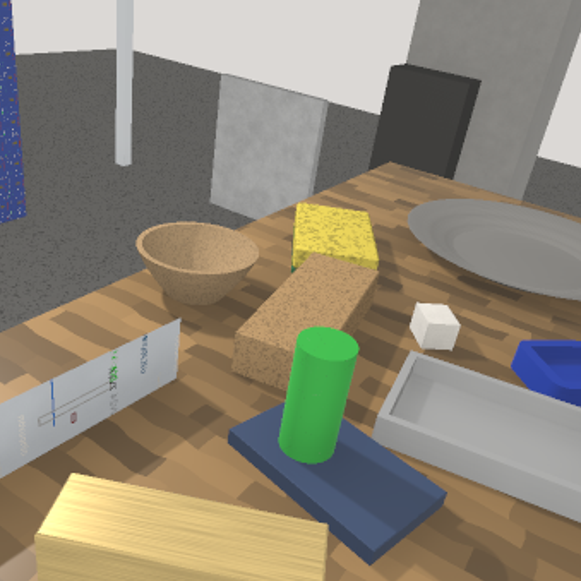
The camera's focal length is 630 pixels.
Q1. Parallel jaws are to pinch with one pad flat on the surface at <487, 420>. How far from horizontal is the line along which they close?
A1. 90 degrees

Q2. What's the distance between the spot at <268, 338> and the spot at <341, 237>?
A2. 18.7 centimetres

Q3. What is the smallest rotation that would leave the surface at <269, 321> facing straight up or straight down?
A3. 0 degrees

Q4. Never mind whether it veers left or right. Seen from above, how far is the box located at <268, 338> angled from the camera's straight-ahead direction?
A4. 17 degrees

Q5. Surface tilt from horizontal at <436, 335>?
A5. 90 degrees

